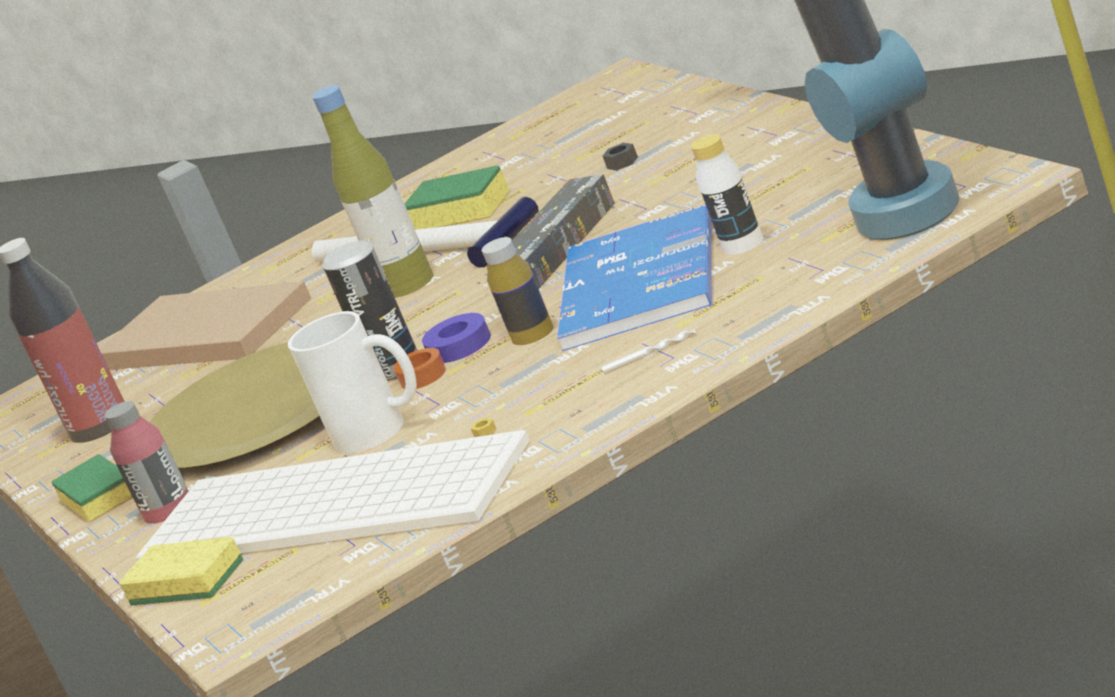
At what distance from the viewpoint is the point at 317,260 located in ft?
9.487

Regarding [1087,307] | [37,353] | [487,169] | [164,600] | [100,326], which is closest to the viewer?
[164,600]

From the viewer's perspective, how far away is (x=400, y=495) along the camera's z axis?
7.385 feet

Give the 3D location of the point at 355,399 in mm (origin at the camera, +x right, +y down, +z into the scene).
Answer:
(-188, 47, 2385)

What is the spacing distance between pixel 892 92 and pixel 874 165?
0.076 metres

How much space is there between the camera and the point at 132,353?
110.47 inches

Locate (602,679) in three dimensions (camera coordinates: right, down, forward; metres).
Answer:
(0.062, 0.455, 3.526)

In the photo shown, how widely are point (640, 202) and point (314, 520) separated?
620 mm

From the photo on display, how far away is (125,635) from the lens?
4174 millimetres

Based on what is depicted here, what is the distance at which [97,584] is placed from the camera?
2.358 m

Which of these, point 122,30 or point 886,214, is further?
point 122,30

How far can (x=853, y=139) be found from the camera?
2.375 m

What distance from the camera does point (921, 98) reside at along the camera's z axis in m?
2.379

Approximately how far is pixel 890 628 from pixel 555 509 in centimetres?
126.7

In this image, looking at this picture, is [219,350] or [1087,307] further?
[1087,307]

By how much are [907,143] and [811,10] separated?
0.156 m

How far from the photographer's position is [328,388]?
237.9 centimetres
